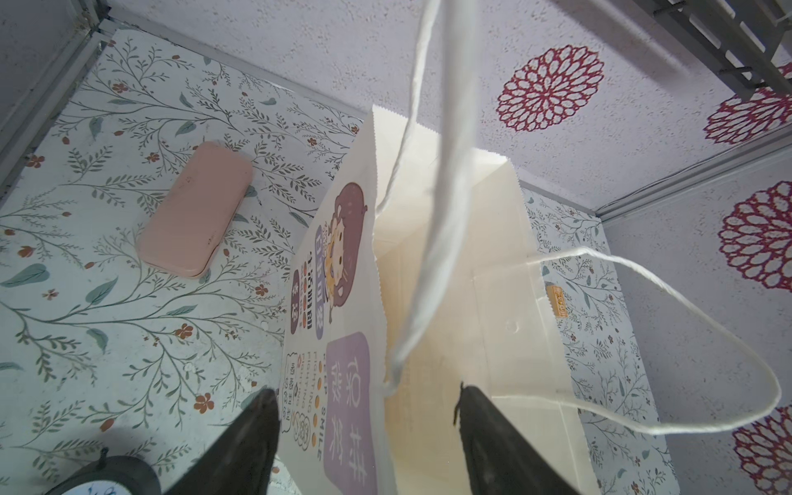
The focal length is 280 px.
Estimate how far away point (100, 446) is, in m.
0.257
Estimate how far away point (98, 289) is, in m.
0.294
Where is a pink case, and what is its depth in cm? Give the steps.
Position in the image: (180, 239)
Edge pixels: (163, 269), (228, 150)
Size in pixels = sqrt((228 - 163)**2 + (269 - 150)**2) = 136 px
Actual size ~ 16.1 cm
Depth = focal length * actual size / size in pixels = 280 * 16.1 / 136 = 33.1 cm
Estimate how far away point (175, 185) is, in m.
0.329
